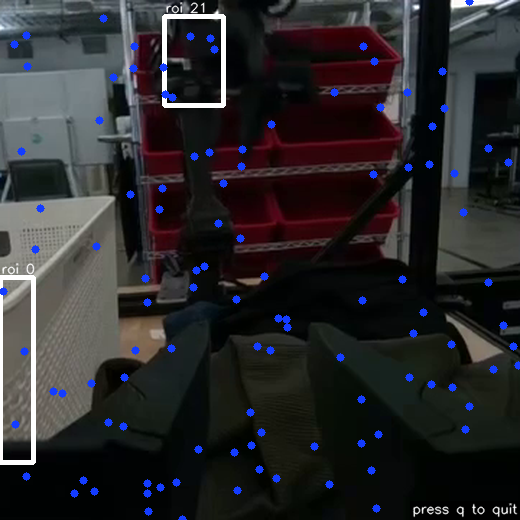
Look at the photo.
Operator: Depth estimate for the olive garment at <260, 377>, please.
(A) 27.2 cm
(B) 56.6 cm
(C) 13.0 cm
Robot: A
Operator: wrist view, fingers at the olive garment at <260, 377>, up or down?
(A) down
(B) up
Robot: A
